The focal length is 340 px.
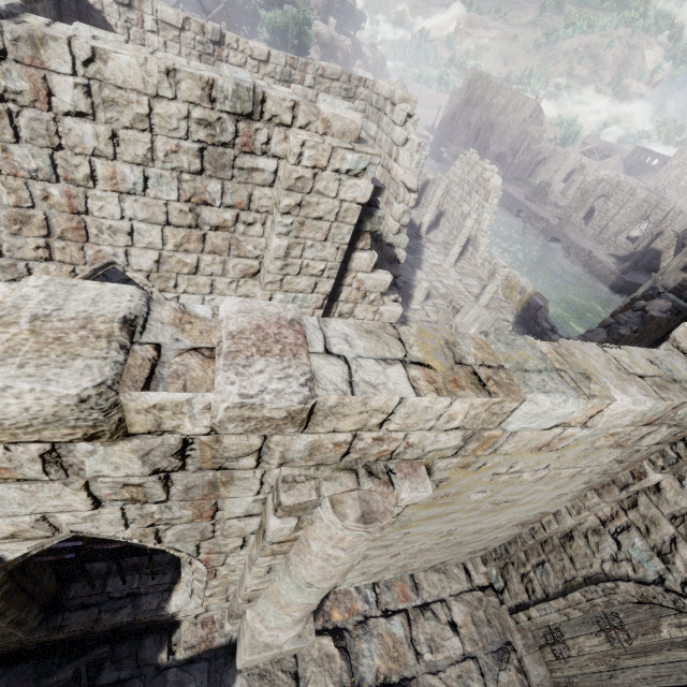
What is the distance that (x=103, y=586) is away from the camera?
475 cm

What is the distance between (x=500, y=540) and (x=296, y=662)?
4.24 meters

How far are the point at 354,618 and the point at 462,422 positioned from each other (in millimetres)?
5787

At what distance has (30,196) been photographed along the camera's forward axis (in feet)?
14.8

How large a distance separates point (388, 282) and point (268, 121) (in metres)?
3.61

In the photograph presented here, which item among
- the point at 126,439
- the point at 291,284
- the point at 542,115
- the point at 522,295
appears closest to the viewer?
the point at 126,439

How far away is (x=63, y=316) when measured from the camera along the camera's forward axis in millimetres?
1882

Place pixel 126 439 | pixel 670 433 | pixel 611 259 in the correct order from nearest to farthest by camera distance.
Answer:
pixel 126 439, pixel 670 433, pixel 611 259

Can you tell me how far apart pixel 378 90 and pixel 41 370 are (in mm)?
14142

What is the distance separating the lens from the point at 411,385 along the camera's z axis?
95.3 inches

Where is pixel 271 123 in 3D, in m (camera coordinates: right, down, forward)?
(-0.97, -2.93, 4.58)

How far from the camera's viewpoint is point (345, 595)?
660 centimetres

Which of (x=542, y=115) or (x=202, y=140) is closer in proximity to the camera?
(x=202, y=140)

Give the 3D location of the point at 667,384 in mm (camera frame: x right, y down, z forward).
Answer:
(3530, 451, 3746)

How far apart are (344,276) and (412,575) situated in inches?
252

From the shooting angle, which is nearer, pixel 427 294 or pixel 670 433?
pixel 670 433

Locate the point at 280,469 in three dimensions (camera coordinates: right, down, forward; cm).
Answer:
(-48, 97, 265)

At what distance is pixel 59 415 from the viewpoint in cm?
168

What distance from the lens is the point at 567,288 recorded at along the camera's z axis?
109ft

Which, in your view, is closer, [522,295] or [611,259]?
[522,295]

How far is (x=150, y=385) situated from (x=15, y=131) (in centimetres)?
446

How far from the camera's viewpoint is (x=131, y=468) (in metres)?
2.22

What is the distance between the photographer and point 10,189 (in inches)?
173
